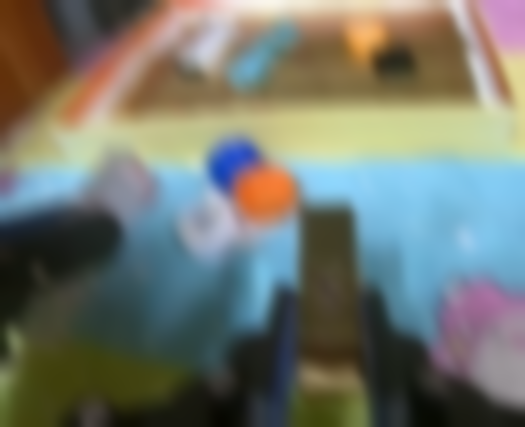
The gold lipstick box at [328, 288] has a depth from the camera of 12 cm.
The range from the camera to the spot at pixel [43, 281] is 12 cm.
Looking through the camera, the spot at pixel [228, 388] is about 8 cm away.
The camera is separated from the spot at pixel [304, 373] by 11 cm.
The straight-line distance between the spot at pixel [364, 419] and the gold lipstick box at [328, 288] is 6 cm.
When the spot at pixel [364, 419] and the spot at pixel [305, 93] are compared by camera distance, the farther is the spot at pixel [305, 93].
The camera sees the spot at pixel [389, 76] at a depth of 26 cm.
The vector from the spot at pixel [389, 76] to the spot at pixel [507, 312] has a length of 17 cm.
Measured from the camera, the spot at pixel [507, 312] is 15 cm away.
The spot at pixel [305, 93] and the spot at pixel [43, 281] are 21 cm apart.
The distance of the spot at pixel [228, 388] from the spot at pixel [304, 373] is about 3 cm.
